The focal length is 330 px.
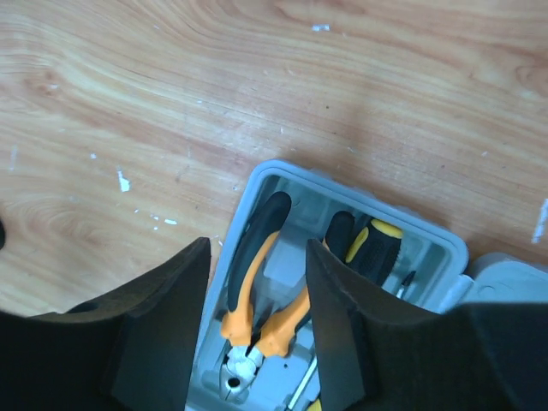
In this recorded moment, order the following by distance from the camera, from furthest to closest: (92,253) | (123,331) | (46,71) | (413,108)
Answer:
(92,253) → (46,71) → (413,108) → (123,331)

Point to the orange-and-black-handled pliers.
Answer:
[241,312]

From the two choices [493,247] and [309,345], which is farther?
[309,345]

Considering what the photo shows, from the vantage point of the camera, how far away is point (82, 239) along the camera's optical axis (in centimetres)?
25.1

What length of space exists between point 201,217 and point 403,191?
127 millimetres

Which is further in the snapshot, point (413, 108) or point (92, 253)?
point (92, 253)

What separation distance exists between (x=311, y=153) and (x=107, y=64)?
0.459ft

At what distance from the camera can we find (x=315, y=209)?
0.20 m

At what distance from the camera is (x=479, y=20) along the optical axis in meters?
0.16

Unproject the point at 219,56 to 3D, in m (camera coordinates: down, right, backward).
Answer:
(-0.084, -0.030, -0.191)

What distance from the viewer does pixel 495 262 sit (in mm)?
167

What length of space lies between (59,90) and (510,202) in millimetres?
284

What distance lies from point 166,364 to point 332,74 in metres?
0.16

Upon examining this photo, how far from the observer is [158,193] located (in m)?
0.23

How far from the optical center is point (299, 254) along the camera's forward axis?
192 mm

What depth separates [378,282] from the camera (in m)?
0.18

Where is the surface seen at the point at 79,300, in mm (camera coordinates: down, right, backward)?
(79, -157, -269)

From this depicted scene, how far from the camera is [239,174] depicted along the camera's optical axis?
0.682 ft
